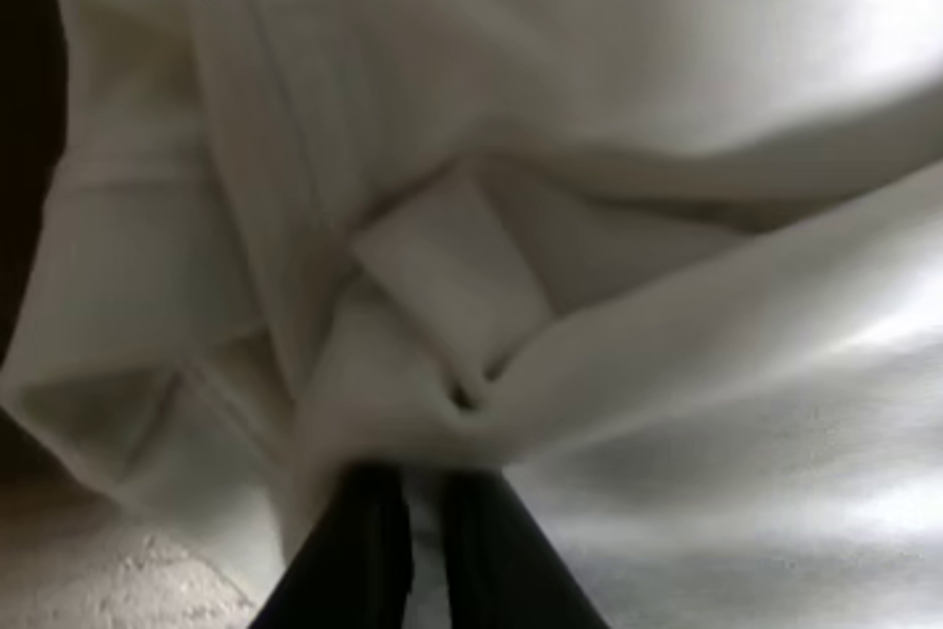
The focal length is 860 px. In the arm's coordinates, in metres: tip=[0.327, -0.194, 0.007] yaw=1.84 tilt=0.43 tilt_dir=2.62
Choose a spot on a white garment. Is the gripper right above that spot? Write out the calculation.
White garment: at (696, 194)
Where the gripper would land: (416, 503)
Error right in the picture ≈ 0.033 m
Error up in the picture ≈ 0.034 m
Picture right, in the arm's axes = (cos(yaw), sin(yaw)) = (cos(1.84), sin(1.84)) = (-0.266, 0.964)
Picture up, in the arm's axes = (-sin(yaw), cos(yaw)) = (-0.964, -0.266)
Move = error right × picture right + error up × picture up = 0.033 × (-0.266, 0.964) + 0.034 × (-0.964, -0.266) = (-0.042, 0.023) m
Goal = tip + move = (0.327, -0.194) + (-0.042, 0.023) = (0.285, -0.171) m
Length of the move = √((-0.042)² + 0.023²) = 0.048 m
Lined up (within 0.02 m)? 0.048 ≥ 0.02, so no
